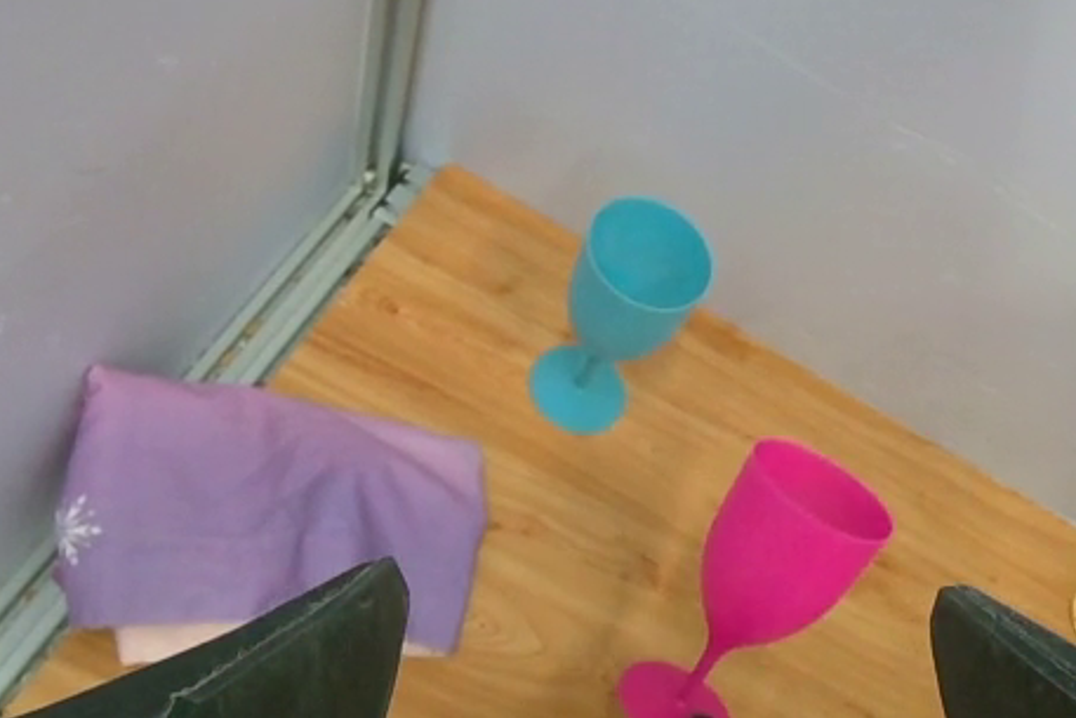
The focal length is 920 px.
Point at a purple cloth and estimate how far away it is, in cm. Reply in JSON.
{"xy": [215, 502], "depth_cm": 52.3}
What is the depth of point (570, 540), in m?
0.640
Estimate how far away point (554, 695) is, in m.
0.590
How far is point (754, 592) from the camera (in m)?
0.458
